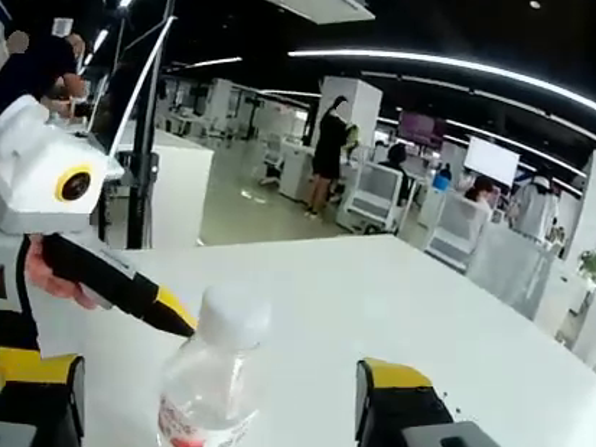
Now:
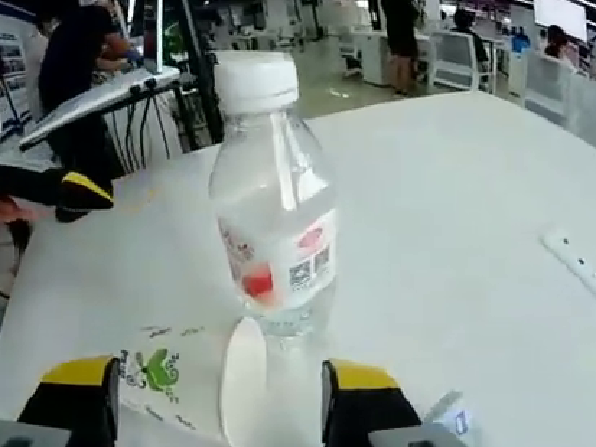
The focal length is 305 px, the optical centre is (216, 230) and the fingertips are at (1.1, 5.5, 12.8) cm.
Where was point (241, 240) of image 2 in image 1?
[185, 422]
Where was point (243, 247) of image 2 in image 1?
[185, 426]
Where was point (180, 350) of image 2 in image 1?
out of view
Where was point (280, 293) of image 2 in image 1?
out of view
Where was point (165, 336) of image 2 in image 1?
out of view
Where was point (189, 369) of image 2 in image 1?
out of view
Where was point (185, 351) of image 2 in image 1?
out of view
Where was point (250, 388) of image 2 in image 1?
out of view
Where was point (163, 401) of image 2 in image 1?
out of view
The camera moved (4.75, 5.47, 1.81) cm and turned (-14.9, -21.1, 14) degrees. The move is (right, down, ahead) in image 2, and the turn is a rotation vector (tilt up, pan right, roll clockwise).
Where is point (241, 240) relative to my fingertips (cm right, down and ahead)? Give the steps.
Same point in image 1: (185, 422)
Lens distortion: large, but it mostly cancels out here
Corrected for the turn = (185, 422) rotated by (14.9, 21.1, -14) degrees = (332, 320)
Shift in x = 332 - 241 = 91 px
Pixels from centre = 332 - 216 = 116 px
Depth = (focal length * move right - pixels from centre * move ahead) / shift = (305 * 4.75 - 116 * 1.81) / 91 = (1448.75 - 209.96) / 91 = 1238.79 / 91 = 13.6 cm
Right of the camera = (x - centre x) * depth / focal length = (241 - 216) * 13.6 / 305 = 1.1 cm
Down from the camera = (y - centre y) * depth / focal length = (240 - 230) * 13.6 / 305 = 0.4 cm
Offset = (right, down, depth) - fingertips = (1.1, 0.4, 13.6) - (1.1, 5.5, 12.8) = (0.0, -5.1, 0.8) cm
Would closing now pinch that exact spot? no
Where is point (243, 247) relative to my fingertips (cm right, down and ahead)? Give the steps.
Same point in image 1: (185, 426)
Lens distortion: large, but it mostly cancels out here
Corrected for the turn = (185, 426) rotated by (14.9, 21.1, -14) degrees = (333, 324)
Shift in x = 333 - 243 = 90 px
Pixels from centre = 333 - 216 = 117 px
Depth = (focal length * move right - pixels from centre * move ahead) / shift = (305 * 4.75 - 117 * 1.81) / 90 = (1448.75 - 211.77) / 90 = 1236.98 / 90 = 13.7 cm
Right of the camera = (x - centre x) * depth / focal length = (243 - 216) * 13.7 / 305 = 1.2 cm
Down from the camera = (y - centre y) * depth / focal length = (247 - 230) * 13.7 / 305 = 0.8 cm
Offset = (right, down, depth) - fingertips = (1.2, 0.8, 13.7) - (1.1, 5.5, 12.8) = (0.1, -4.7, 0.9) cm
Would closing now pinch that exact spot? no
